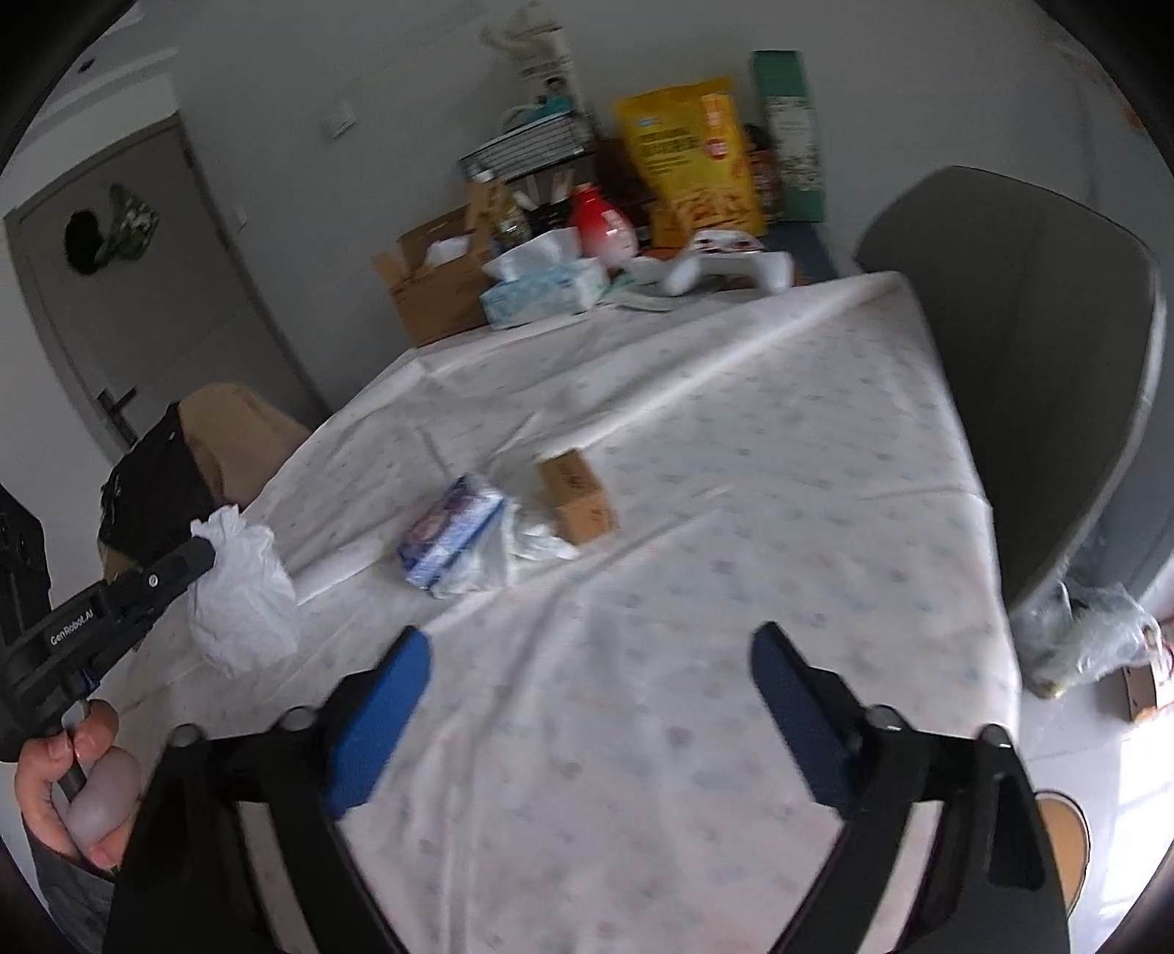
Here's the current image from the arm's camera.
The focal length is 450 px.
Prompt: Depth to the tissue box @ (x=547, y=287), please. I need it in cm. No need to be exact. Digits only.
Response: 49

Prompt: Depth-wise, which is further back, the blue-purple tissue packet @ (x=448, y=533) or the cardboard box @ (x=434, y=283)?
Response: cardboard box

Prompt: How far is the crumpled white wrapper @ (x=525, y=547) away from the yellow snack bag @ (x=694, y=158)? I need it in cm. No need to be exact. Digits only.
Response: 65

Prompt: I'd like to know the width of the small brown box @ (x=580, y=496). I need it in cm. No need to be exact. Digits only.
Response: 3

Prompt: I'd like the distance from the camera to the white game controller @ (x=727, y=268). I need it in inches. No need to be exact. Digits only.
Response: 17

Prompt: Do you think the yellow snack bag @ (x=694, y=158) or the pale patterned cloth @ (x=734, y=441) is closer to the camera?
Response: pale patterned cloth

